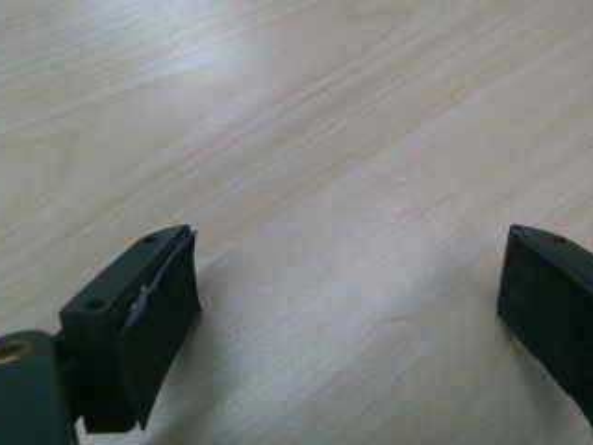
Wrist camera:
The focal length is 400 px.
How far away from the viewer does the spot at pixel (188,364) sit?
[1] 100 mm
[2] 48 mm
[1] 100 mm
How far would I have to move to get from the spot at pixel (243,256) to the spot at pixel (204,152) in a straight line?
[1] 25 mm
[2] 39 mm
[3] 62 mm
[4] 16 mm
[2] 39 mm
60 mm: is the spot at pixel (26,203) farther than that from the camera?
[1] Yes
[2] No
[1] Yes
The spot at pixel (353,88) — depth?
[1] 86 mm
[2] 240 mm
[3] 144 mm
[3] 144 mm
